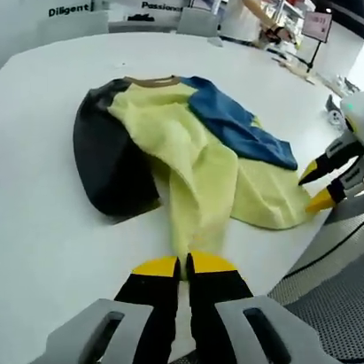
> camera to the colorblock shirt at (102,162) distance pls
0.207 metres
> the white worktop at (26,215) vs the spot at (312,179), which is further away
the spot at (312,179)
> What's the distance to the spot at (266,281) from the camera position?
0.174 metres
> Tell me the distance between the white worktop at (26,215) and the colorblock shirt at (102,162).
0.117 metres
> Along the viewing direction, how far away is the spot at (242,156)?
0.285 metres
> Depth check: is the spot at (277,303) in front of the spot at (253,179) from the camera's point of view?
yes
> Looking at this photo, what's the depth of the spot at (197,112)?
0.323 metres
> Find the depth of the spot at (45,90).
0.311 metres
